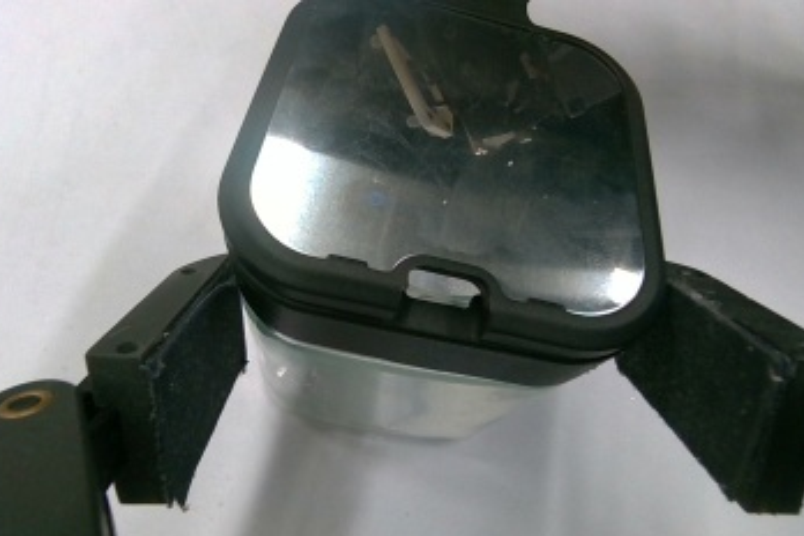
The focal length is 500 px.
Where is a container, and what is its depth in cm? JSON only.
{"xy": [437, 202], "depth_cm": 8.2}
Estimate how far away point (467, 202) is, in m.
0.08
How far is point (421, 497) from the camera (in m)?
0.14
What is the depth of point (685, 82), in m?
0.24
